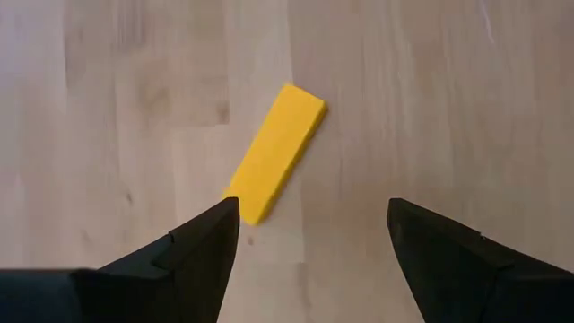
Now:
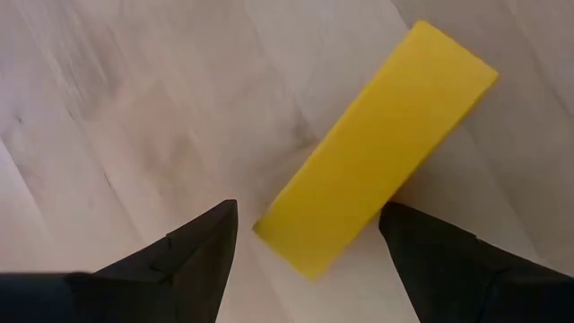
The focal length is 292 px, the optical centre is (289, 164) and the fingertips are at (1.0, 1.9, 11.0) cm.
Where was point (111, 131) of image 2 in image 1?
[129, 67]
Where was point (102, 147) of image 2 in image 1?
[120, 73]
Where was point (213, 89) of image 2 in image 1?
[192, 72]
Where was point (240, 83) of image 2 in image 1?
[206, 75]
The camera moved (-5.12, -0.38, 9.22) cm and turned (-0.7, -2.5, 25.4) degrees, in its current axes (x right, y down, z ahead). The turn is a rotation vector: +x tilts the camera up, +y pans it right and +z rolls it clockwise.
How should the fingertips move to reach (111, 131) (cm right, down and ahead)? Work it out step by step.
Same point in image 1: (129, 67)
Lens distortion: small
Corrected for the turn = (129, 67) rotated by (0.7, 2.5, -25.4) degrees = (118, 139)
Parallax in y = 139 - 131 = 8 px, too small to triangulate
Estimated depth ≈ 12.5 cm
Right of the camera = (x - centre x) · depth / focal length = (111 - 289) · 12.5 / 292 = -7.6 cm
Down from the camera = (y - centre y) · depth / focal length = (131 - 164) · 12.5 / 292 = -1.4 cm
Offset = (right, down, depth) - fingertips = (-7.6, -1.4, 12.5) - (1.0, 1.9, 11.0) = (-8.6, -3.3, 1.5) cm
Is that point where the fingertips would close? no
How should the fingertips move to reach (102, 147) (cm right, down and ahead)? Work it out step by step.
Same point in image 1: (120, 73)
Lens distortion: small, but the shift is too small to rely on once the turn is undone
Estimated depth ≈ 12.7 cm
Right of the camera = (x - centre x) · depth / focal length = (102 - 289) · 12.7 / 292 = -8.1 cm
Down from the camera = (y - centre y) · depth / focal length = (147 - 164) · 12.7 / 292 = -0.7 cm
Offset = (right, down, depth) - fingertips = (-8.1, -0.7, 12.7) - (1.0, 1.9, 11.0) = (-9.1, -2.6, 1.7) cm
Is that point where the fingertips would close? no
